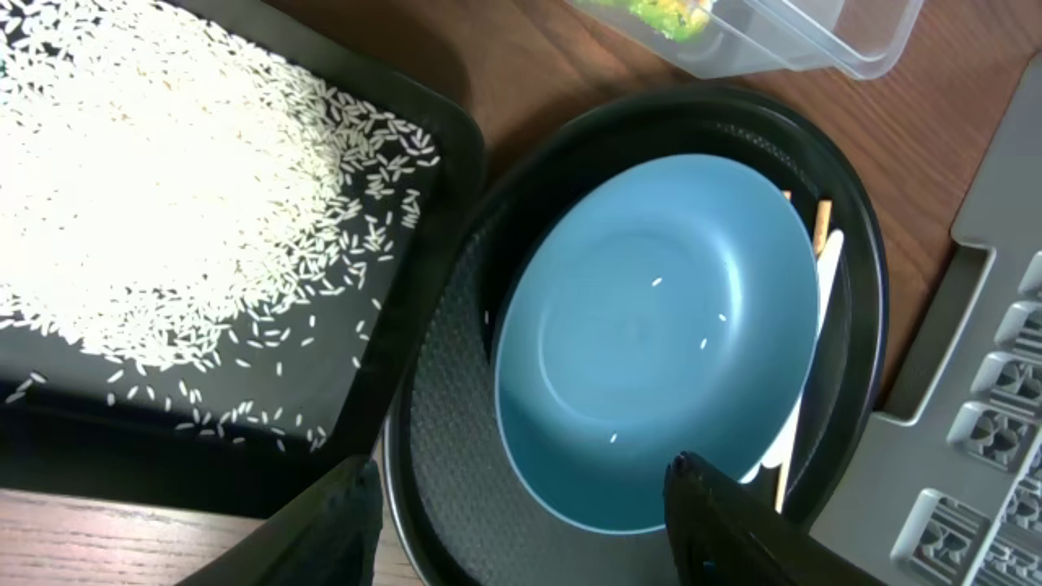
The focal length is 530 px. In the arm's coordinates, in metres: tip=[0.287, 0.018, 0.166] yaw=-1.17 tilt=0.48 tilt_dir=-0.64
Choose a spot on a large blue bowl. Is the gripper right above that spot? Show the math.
Large blue bowl: at (656, 342)
Spot straight below the gripper: (373, 291)
Offset right in the image ≈ 0.165 m
Offset up in the image ≈ -0.045 m
Image right, in the arm's axes = (cos(yaw), sin(yaw)) = (cos(-1.17), sin(-1.17)) = (0.390, -0.921)
Image up, in the arm's axes = (-sin(yaw), cos(yaw)) = (0.921, 0.390)
Move = offset right × image right + offset up × image up = 0.165 × (0.390, -0.921) + (-0.045) × (0.921, 0.390) = (0.023, -0.170) m
New position = tip + move = (0.287, 0.018) + (0.023, -0.170) = (0.310, -0.152) m
Distance to move = √(0.023² + (-0.170)²) = 0.172 m
Lined up (within 0.02 m)? 0.172 ≥ 0.02, so no
